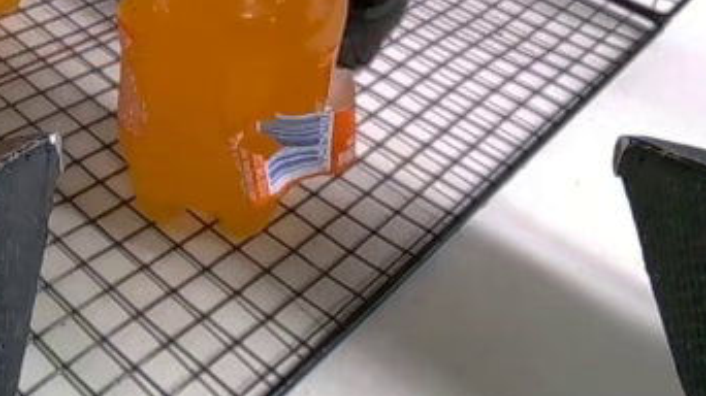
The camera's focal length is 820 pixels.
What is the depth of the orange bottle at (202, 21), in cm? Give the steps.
Physical span ≈ 5.8 cm
Endpoints: (120, 18), (340, 28)
Span in pixels = √((340 − 120)² + (28 − 18)²) = 220 px
Depth = focal length × physical span ÷ span in pixels = 820 × 5.8 ÷ 220 = 21.6 cm
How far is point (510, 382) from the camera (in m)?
0.219
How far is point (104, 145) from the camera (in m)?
0.279
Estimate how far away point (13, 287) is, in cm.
8.4
